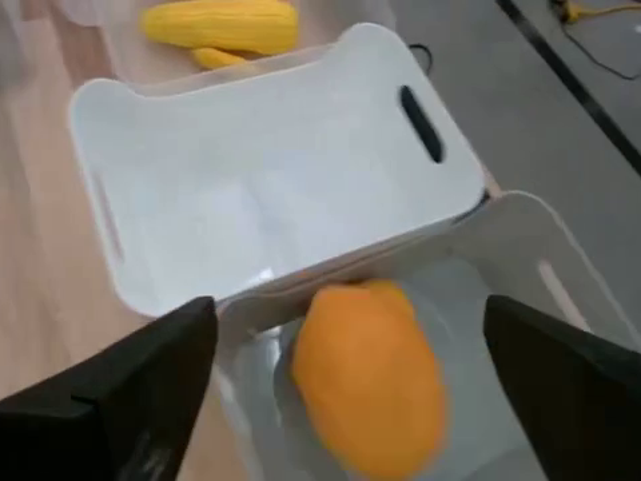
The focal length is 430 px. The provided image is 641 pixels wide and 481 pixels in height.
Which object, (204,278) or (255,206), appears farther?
(255,206)

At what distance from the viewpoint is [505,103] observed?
62.19 inches

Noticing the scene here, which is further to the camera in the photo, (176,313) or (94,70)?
(94,70)

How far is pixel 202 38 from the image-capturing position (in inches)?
12.82

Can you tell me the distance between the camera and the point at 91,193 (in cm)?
20.0

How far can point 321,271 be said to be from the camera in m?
0.217

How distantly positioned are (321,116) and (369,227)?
96mm

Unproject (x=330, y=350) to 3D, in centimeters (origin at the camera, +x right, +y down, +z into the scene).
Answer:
(0.5, 5.6, 22.2)

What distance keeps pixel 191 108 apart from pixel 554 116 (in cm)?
164.9

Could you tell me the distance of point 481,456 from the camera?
257 mm

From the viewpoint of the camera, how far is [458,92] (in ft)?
5.155

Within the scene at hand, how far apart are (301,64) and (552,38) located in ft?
6.200

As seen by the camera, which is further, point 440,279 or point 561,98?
point 561,98

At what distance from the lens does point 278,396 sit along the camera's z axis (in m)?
0.254

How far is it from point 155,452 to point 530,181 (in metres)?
1.570

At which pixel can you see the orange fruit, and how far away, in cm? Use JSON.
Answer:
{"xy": [366, 377], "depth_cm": 21.5}

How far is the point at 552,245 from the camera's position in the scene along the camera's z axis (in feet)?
0.810

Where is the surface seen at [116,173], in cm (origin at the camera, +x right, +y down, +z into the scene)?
(-12.0, -4.0, 25.4)

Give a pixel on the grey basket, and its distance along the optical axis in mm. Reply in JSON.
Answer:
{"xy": [546, 289], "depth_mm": 260}
